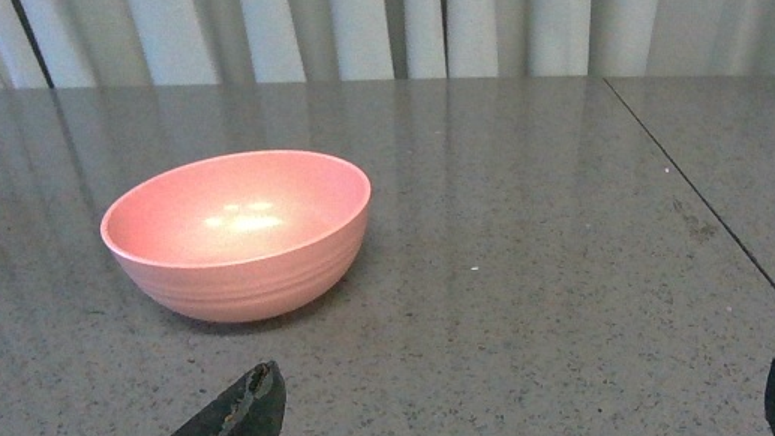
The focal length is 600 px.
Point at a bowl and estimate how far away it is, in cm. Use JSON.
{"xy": [237, 235], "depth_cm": 36.8}
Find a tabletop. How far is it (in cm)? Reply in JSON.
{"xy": [714, 212], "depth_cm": 41.9}
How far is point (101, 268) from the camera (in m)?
0.359
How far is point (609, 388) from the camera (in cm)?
26.8
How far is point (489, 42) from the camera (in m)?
0.703
